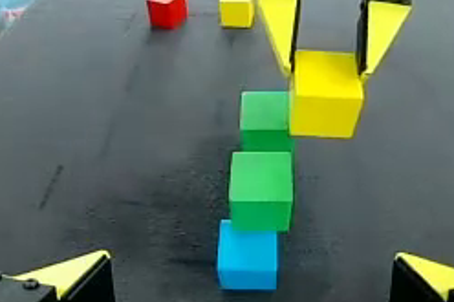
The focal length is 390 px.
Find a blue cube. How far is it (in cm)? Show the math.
Pixel: (246, 258)
Opposite edges: (218, 255), (277, 255)
Apparent span = 277 − 218 = 59 px
Real span ≈ 3.0 cm
Distance from the camera = focal length × real span / apparent span = 390 × 3.0 / 59 = 19.8 cm
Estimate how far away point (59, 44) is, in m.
0.383
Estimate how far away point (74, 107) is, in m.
0.313
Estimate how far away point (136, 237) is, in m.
0.229
